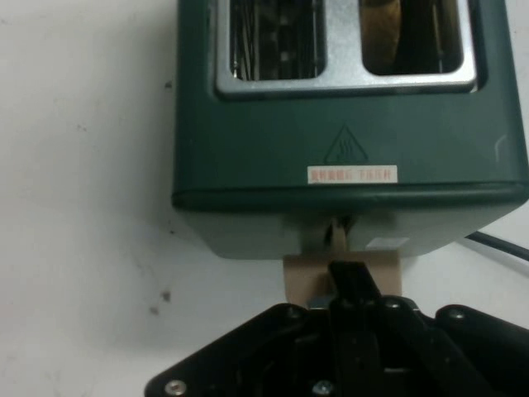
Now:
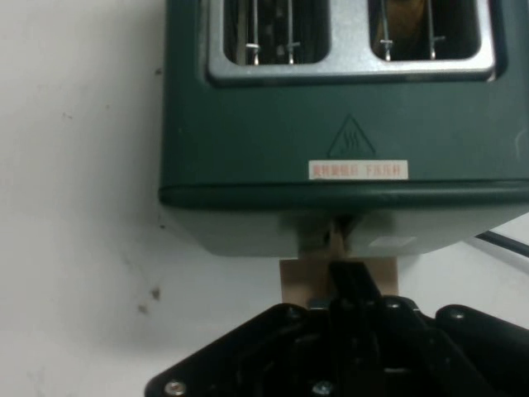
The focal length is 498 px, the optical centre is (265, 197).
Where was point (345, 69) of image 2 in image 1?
[339, 83]
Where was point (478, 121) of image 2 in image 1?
[462, 130]
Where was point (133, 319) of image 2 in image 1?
[145, 320]
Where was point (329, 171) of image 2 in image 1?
[326, 176]
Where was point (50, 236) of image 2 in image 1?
[65, 242]
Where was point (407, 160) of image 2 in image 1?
[396, 165]
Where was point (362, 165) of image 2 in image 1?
[356, 169]
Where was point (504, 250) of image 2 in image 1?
[499, 251]
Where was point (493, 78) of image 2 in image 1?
[475, 89]
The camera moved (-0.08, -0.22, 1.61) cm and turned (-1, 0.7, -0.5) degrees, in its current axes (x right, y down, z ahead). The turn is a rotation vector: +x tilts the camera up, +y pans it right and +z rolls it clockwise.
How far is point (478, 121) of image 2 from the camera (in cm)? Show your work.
In image 1: (462, 130)
Lens distortion: small
Without the rotation = (462, 130) rotated by (1, -0.7, 0.5) degrees = (456, 123)
Shift in x = 456 - 478 = -22 px
Pixels from centre = 456 - 265 = 191 px
Depth = (focal length × move right - pixels from centre × move ahead) / shift = (498 × (-0.08) - 191 × 1.61) / (-22) = (-39.84 - 307.51) / (-22) = -347.35 / (-22) = 15.8 cm
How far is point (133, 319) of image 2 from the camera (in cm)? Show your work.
In image 1: (145, 320)
Lens distortion: small
Without the rotation = (145, 320) rotated by (1, -0.7, 0.5) degrees = (138, 310)
Shift in y = 310 - 319 = -9 px, too small to triangulate
Estimated depth ≈ 30.9 cm
